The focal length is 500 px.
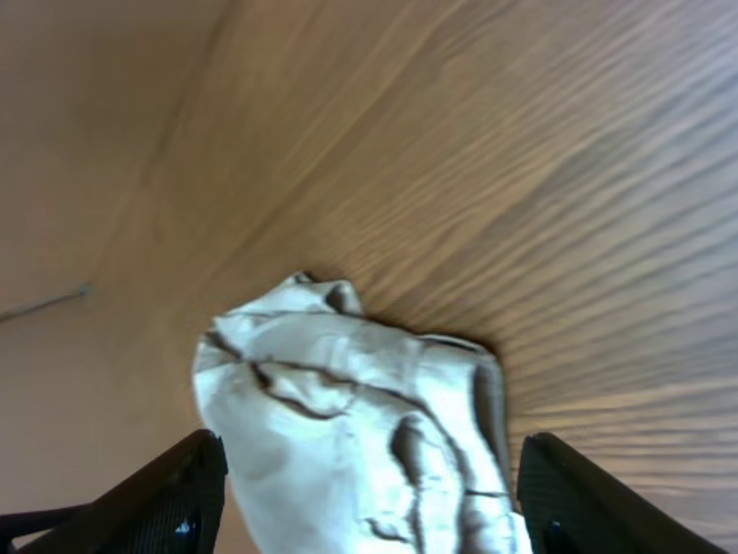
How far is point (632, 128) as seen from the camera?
221 millimetres

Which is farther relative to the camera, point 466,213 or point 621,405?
point 466,213

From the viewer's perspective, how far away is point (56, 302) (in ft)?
3.111

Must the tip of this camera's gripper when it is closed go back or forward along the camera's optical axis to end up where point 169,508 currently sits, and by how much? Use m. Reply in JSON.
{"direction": "back", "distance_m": 0.023}

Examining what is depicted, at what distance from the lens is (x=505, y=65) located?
25.6cm

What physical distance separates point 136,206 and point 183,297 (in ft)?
0.489

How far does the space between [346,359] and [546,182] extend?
6.78 inches

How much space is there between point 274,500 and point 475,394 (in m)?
0.222

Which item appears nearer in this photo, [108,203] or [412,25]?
[412,25]

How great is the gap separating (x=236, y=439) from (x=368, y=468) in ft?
0.481

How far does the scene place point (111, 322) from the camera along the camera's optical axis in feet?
2.884

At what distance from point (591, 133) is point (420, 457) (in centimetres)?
20.7

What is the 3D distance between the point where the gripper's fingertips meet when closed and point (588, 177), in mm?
197

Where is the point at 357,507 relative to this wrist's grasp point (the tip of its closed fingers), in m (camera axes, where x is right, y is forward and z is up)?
(-0.008, 0.261, -0.130)

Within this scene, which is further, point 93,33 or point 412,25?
point 93,33

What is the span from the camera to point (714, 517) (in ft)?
0.774

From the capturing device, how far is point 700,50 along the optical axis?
196mm

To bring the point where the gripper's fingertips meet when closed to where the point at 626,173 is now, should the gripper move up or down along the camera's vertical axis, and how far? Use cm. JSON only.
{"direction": "up", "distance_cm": 8.2}

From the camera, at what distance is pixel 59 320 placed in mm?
972

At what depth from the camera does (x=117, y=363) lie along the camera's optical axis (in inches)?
36.34

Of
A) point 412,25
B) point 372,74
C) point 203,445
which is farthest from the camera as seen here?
point 372,74

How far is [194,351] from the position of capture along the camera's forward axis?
2.093ft

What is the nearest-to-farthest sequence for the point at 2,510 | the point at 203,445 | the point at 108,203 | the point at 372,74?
the point at 203,445
the point at 372,74
the point at 108,203
the point at 2,510

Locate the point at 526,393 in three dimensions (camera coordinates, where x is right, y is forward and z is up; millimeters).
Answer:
(93, 295, -69)

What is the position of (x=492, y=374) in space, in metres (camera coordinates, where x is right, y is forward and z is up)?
(0.075, 0.304, -0.059)

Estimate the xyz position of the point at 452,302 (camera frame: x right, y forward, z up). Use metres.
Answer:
(0.054, 0.319, -0.016)

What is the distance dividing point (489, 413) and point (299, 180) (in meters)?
0.228
